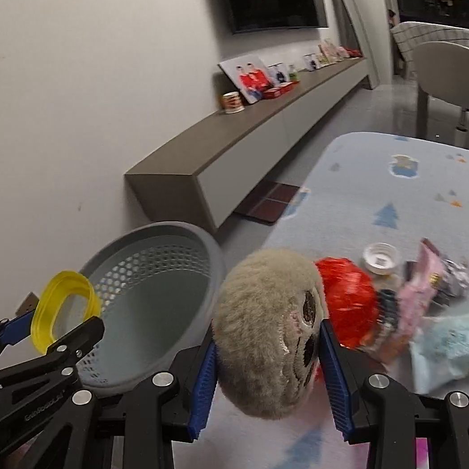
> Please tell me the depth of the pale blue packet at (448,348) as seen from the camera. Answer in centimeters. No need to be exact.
Roughly 18 centimeters from the viewpoint.
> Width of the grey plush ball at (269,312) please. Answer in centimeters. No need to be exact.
About 4 centimeters across.
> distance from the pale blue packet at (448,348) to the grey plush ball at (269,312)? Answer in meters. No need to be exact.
Close to 0.17 meters.
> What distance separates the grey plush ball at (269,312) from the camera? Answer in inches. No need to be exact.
That's 4 inches.
